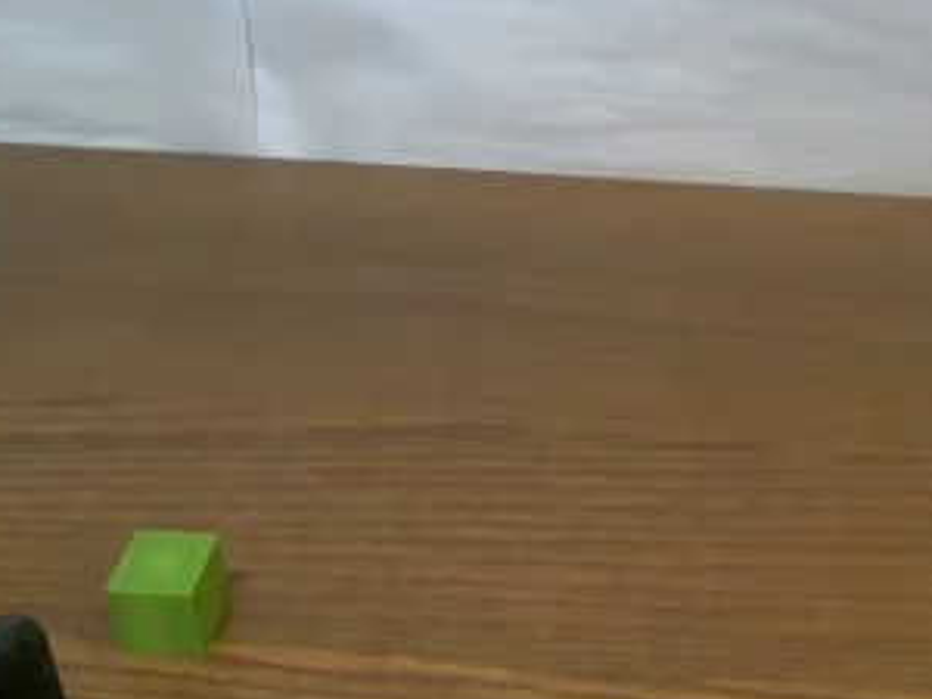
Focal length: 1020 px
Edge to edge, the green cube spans 0.035 m.
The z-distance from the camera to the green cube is 0.304 m.
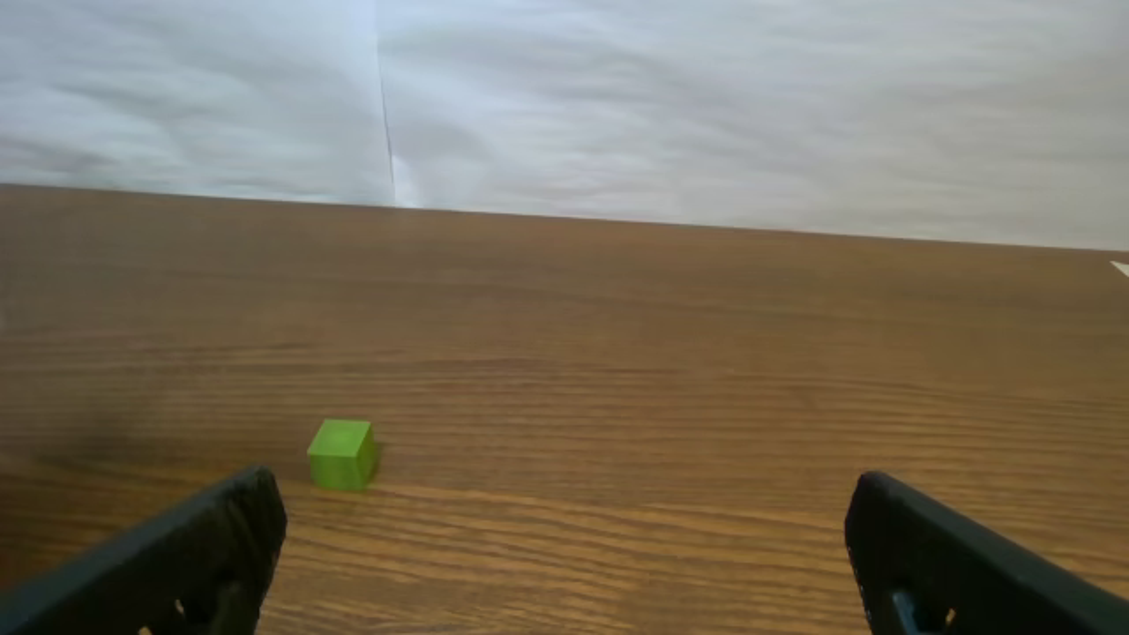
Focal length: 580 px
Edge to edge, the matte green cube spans 0.037 m.
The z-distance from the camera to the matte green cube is 0.303 m.
